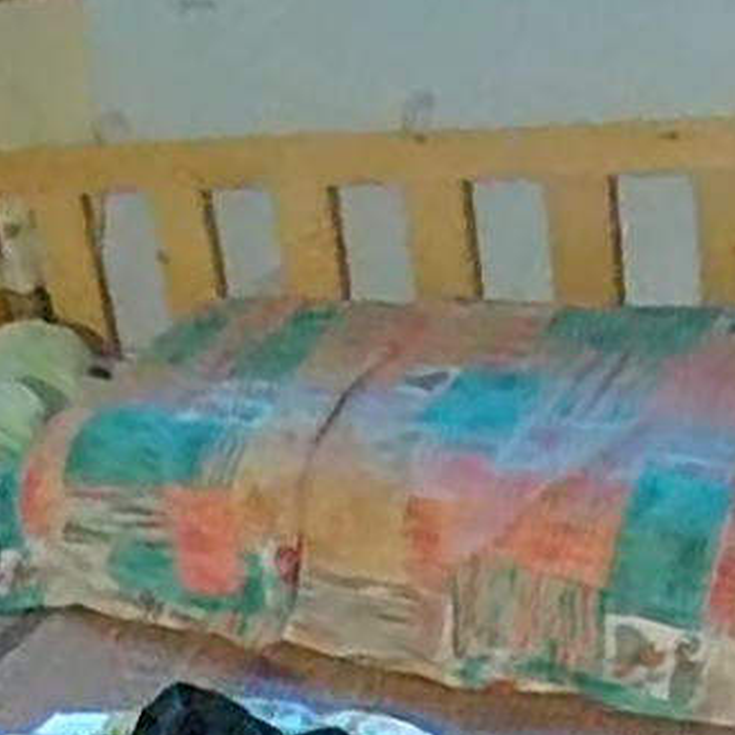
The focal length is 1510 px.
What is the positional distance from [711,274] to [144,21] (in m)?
0.59

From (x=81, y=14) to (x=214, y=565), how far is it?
61.9cm

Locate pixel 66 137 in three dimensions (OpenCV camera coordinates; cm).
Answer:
(-29.7, -22.7, 148.8)

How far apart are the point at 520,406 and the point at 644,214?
31.0 cm

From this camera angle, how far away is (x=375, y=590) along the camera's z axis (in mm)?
1008

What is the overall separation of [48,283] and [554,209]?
0.49 meters

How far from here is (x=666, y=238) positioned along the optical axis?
131.8cm

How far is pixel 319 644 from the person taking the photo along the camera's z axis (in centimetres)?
103.1

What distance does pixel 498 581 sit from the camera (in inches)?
38.11

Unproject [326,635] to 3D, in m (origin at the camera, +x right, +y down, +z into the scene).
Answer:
(-0.028, 0.183, 1.027)

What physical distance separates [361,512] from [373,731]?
15.2 cm

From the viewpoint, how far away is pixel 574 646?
953 mm

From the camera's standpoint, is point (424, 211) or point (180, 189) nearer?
point (424, 211)

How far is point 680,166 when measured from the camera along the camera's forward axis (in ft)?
4.04

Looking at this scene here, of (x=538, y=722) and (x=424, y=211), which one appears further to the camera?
(x=424, y=211)

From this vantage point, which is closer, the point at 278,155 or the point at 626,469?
the point at 626,469

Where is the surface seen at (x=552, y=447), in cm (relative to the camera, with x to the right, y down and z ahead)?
(12.4, 5.3, 101.1)

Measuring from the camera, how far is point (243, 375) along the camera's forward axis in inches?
47.81

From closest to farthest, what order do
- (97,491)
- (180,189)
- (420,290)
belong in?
(97,491) < (420,290) < (180,189)

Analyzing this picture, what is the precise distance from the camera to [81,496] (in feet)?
3.70

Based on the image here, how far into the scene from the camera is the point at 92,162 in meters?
1.40

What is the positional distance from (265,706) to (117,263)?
0.58m

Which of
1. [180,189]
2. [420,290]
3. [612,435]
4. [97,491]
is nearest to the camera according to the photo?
[612,435]
